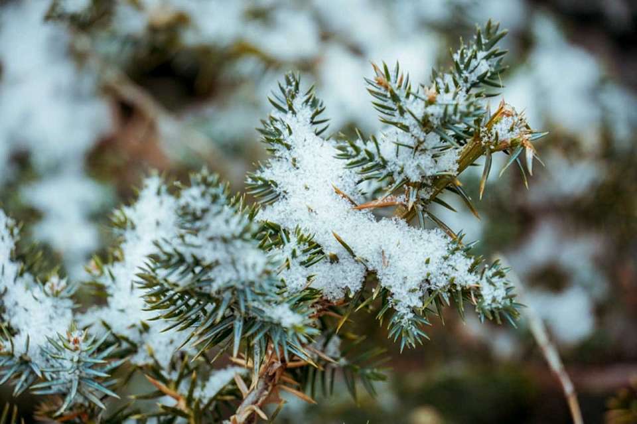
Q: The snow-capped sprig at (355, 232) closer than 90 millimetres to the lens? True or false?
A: False
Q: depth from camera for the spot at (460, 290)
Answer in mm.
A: 183
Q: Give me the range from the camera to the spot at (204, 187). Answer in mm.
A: 166
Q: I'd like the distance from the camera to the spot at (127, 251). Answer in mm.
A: 216
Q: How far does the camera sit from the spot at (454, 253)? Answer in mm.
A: 184
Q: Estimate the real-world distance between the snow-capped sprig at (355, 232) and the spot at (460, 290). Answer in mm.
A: 28
